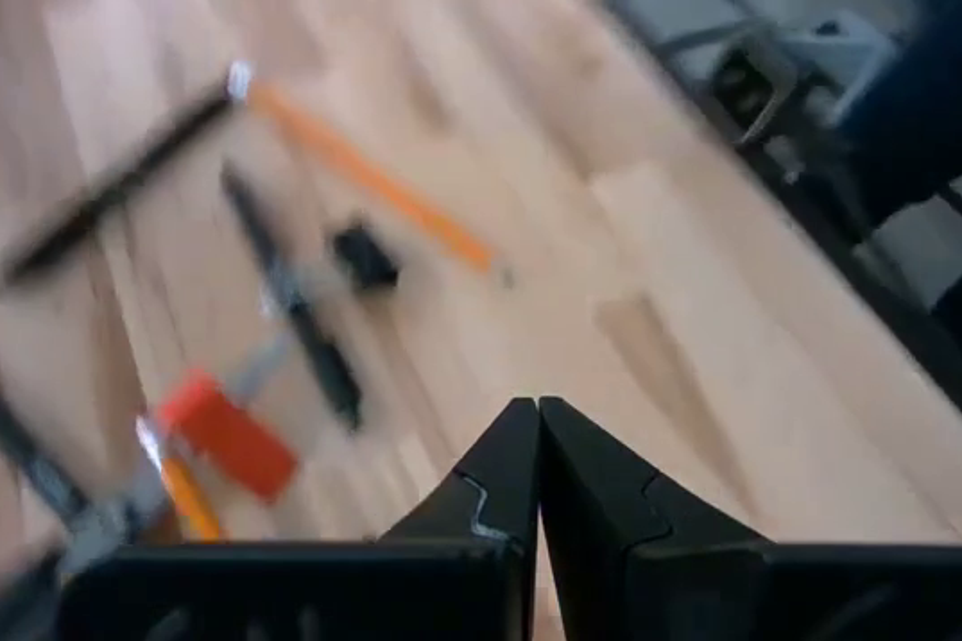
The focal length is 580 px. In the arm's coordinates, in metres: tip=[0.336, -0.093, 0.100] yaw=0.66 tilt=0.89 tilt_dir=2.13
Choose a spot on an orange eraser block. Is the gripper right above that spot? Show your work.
Orange eraser block: pixel (223, 432)
Going straight down, the gripper lands at: (485, 545)
Error right in the image ≈ -0.092 m
Error up in the image ≈ 0.031 m
Image right, in the arm's axes = (cos(yaw), sin(yaw)) = (cos(0.66), sin(0.66)) = (0.790, 0.613)
Image up, in the arm's axes = (-sin(yaw), cos(yaw)) = (-0.613, 0.790)
Move = error right * image right + error up * image up = -0.092 * (0.790, 0.613) + 0.031 * (-0.613, 0.790) = (-0.092, -0.032) m
New position = tip + move = (0.336, -0.093) + (-0.092, -0.032) = (0.244, -0.125) m
Distance to move = sqrt((-0.092)^2 + (-0.032)^2) = 0.097 m
Lined up (within 0.02 m)? 0.097 >= 0.02, so no
